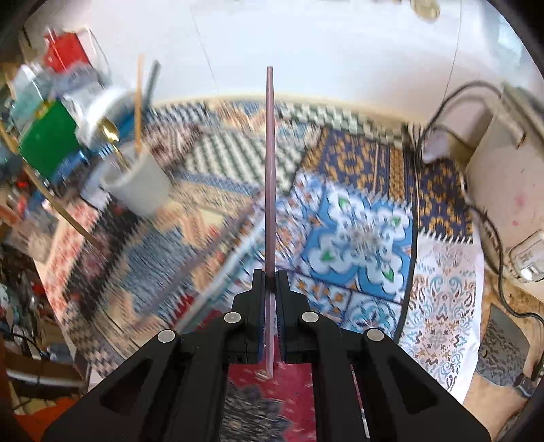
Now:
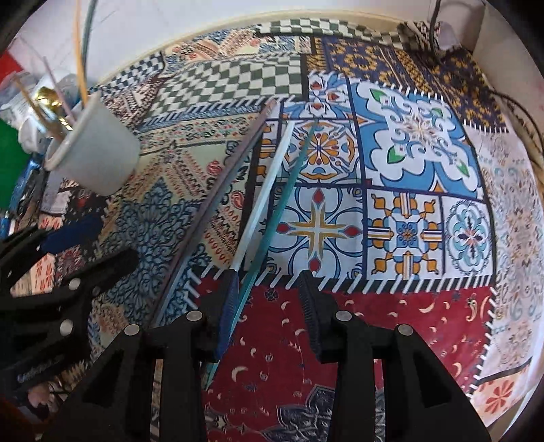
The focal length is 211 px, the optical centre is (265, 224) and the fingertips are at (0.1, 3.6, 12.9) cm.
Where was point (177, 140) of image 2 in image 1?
[196, 199]
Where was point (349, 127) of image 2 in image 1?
[305, 227]
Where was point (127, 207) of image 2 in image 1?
[153, 233]
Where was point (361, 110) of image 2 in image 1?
[322, 213]
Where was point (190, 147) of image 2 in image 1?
[203, 209]
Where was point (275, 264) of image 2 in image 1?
[226, 300]
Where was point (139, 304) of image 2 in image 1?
[145, 297]
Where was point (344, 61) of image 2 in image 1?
[336, 159]
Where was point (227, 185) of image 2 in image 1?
[217, 246]
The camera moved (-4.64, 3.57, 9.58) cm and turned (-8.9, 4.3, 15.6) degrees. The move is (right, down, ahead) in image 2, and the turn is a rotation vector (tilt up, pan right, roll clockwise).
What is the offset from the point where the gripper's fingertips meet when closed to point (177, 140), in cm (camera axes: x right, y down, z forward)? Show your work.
In image 1: (196, 199)
Lens distortion: too large to triangulate
Estimated depth ≈ 18.6 cm
Right of the camera ≈ -8.9 cm
Down from the camera ≈ -8.4 cm
From the fingertips = (right, down, depth) − fingertips = (-8.9, -8.4, 18.6) − (0.1, 3.6, 12.9) = (-9.0, -12.0, 5.7) cm
Is that point where the fingertips would close? no
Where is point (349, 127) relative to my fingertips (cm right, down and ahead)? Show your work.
In image 1: (305, 227)
Lens distortion: too large to triangulate
Estimated depth ≈ 15.2 cm
Right of the camera ≈ 6.9 cm
Down from the camera ≈ -8.1 cm
From the fingertips = (right, down, depth) − fingertips = (6.9, -8.1, 15.2) − (0.1, 3.6, 12.9) = (6.8, -11.7, 2.3) cm
Is that point where the fingertips would close? no
